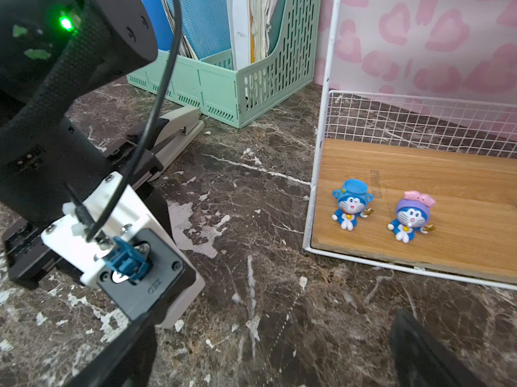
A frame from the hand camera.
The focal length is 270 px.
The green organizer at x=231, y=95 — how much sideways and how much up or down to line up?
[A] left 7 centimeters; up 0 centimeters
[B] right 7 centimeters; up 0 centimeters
A
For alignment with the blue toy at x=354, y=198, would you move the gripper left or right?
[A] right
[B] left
A
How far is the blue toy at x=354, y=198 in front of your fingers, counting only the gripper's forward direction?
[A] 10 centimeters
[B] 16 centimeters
B
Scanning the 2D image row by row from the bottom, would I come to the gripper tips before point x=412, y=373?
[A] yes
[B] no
B
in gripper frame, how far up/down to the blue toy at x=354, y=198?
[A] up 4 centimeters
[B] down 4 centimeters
B
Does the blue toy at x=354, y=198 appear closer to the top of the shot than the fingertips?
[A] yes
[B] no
A
